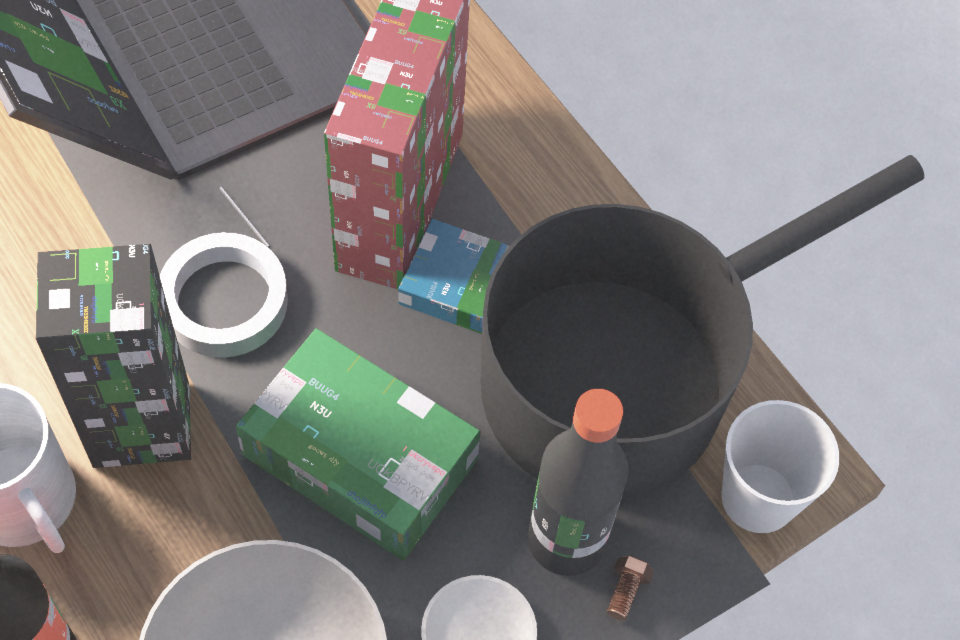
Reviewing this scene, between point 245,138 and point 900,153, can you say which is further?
point 900,153

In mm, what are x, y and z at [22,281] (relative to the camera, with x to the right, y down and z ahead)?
(-374, -31, 1303)

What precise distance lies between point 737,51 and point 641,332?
4.419 ft

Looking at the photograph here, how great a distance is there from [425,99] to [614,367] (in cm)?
27.5

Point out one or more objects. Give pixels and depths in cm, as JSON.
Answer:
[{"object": "cup", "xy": [776, 464], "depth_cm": 124.0}]

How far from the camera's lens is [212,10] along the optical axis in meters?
1.425

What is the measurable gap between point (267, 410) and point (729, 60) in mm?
1525

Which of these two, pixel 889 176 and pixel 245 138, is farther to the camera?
pixel 245 138

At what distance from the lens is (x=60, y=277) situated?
1059 mm

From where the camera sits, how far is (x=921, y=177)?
122.1 cm

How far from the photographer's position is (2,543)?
1190mm

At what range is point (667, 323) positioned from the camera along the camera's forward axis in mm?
1303

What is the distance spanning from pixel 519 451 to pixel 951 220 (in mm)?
1391

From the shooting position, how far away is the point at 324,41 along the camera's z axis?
1415 millimetres

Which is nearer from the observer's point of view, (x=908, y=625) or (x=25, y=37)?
(x=25, y=37)

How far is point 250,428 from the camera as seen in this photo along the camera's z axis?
1.188 m

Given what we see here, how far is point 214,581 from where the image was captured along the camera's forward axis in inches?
45.32

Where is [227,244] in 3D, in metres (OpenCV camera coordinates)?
(-0.206, -0.061, 1.299)
